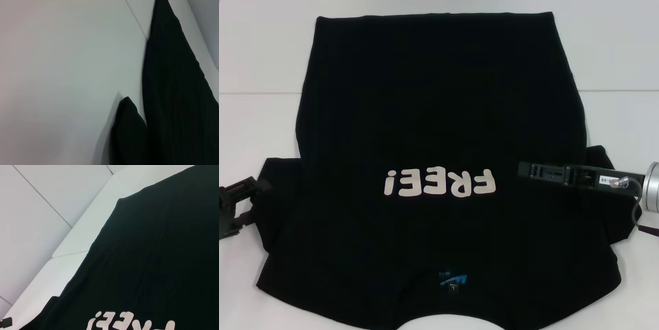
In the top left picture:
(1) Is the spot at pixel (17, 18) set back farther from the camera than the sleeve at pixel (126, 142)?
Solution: no
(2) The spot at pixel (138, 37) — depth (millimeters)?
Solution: The camera sees the spot at pixel (138, 37) at a depth of 375 mm.
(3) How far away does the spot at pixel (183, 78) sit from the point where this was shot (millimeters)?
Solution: The estimated depth of the spot at pixel (183, 78) from the camera is 499 mm.
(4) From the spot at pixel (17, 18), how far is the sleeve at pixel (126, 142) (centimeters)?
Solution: The sleeve at pixel (126, 142) lies at a distance from the spot at pixel (17, 18) of about 15.1 cm.
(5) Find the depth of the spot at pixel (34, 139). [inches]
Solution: The depth of the spot at pixel (34, 139) is 6.1 in.
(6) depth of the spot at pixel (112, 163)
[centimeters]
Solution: From where the picture was taken, the spot at pixel (112, 163) is about 22.0 cm away.
